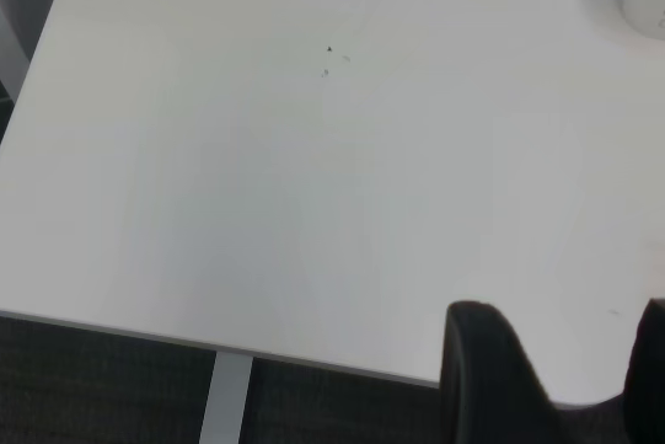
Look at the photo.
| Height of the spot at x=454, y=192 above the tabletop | 0 centimeters |
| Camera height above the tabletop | 47 centimeters |
